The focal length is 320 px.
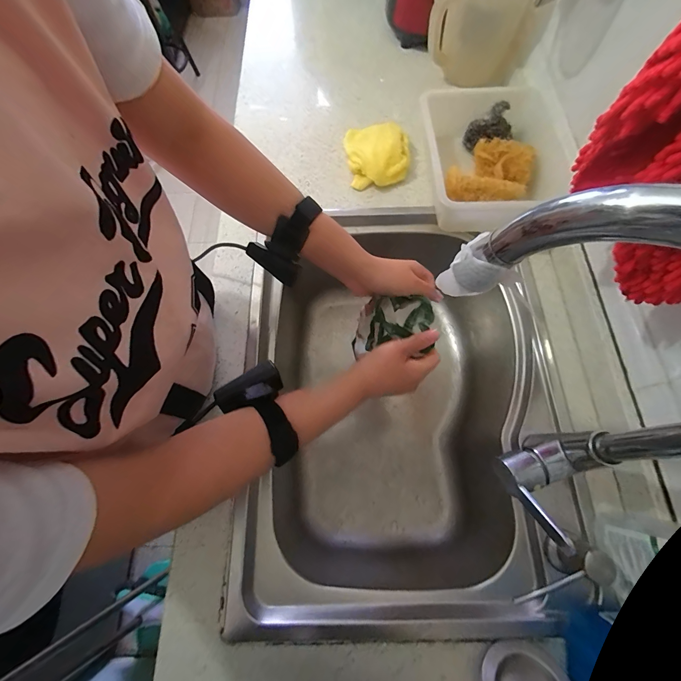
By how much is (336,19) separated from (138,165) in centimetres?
80.4

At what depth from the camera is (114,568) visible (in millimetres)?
921

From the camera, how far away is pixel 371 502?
1.846 ft

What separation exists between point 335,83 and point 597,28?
0.450 metres

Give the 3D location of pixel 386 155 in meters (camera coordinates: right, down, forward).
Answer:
(0.076, -0.306, 0.538)

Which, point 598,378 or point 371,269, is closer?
point 371,269

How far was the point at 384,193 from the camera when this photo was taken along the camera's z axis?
0.552 meters

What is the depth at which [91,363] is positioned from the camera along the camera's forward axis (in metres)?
0.206

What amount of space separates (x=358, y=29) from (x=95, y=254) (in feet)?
2.789

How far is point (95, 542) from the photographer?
219mm

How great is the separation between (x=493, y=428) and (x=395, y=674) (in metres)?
0.358

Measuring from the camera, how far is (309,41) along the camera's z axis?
0.733 m

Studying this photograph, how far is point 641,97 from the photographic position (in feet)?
0.759

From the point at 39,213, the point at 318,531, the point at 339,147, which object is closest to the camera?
the point at 39,213

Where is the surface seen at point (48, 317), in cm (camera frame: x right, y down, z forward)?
(-16.1, -1.3, 17.9)

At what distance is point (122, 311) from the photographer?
0.748 ft

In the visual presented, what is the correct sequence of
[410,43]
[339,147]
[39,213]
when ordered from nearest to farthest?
[39,213], [339,147], [410,43]

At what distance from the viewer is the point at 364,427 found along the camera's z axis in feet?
2.059

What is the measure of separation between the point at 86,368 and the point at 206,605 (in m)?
0.319

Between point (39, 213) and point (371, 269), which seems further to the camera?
point (371, 269)

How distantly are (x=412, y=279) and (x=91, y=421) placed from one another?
340 mm

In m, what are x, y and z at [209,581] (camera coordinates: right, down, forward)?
(-0.149, 0.275, 0.371)

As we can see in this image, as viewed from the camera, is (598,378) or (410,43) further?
(410,43)
